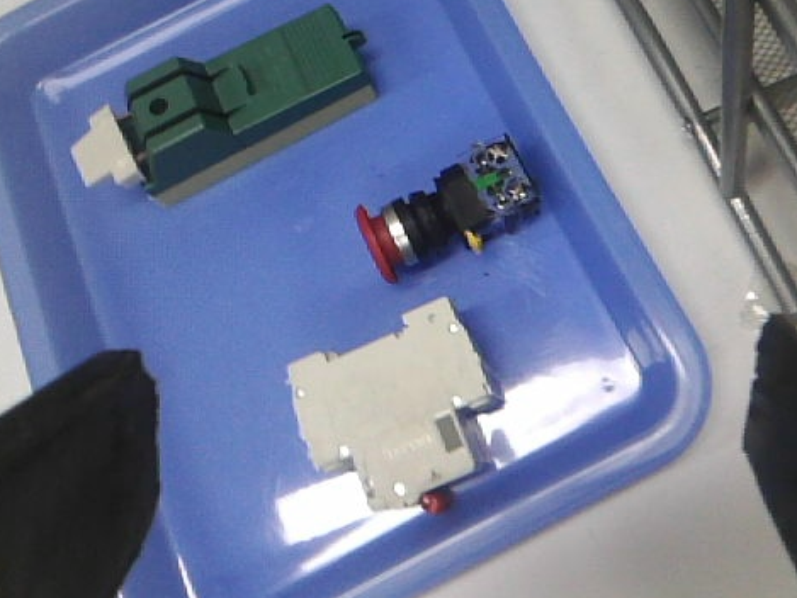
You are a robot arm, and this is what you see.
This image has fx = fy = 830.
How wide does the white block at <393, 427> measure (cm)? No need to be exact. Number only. 8
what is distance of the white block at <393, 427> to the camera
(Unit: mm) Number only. 322
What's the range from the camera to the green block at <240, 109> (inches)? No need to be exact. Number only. 15
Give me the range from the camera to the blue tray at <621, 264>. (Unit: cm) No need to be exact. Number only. 34
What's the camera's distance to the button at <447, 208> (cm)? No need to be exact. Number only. 36
